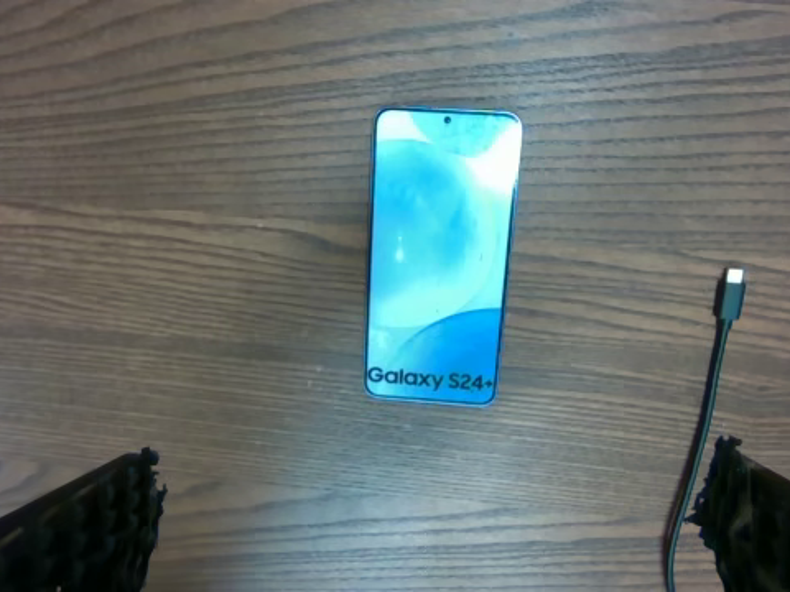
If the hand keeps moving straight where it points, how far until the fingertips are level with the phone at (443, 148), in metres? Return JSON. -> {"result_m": 0.206}
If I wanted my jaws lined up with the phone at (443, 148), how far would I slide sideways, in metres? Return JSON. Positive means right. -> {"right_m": 0.015}
